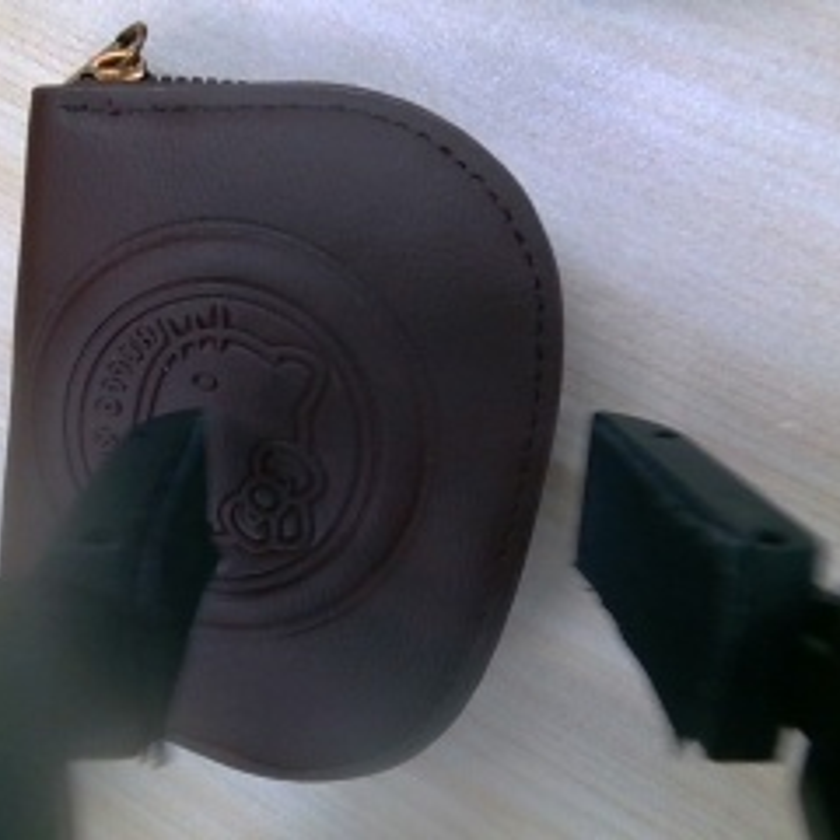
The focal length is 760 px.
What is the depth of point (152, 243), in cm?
11.0
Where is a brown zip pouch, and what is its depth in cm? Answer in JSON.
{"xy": [288, 267], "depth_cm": 10.7}
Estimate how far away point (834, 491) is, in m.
0.121
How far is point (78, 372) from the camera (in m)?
0.117
